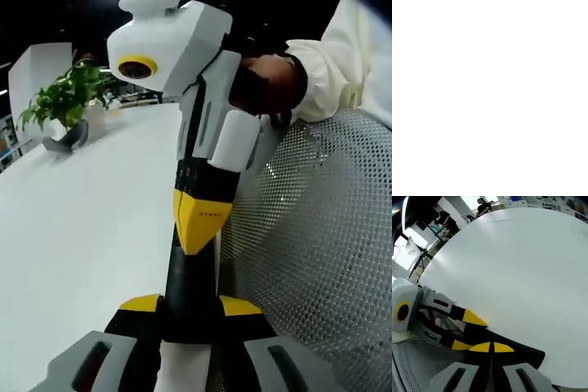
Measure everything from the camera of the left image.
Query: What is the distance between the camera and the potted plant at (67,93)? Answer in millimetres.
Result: Approximately 363 millimetres
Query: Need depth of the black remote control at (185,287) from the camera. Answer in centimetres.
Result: Approximately 9.9 centimetres
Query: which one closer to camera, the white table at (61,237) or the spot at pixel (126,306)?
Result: The spot at pixel (126,306)
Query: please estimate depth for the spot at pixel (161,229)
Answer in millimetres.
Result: Approximately 178 millimetres
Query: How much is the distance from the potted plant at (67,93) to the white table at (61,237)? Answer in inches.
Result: Approximately 19.6 inches
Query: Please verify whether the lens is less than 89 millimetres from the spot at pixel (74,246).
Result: Nope
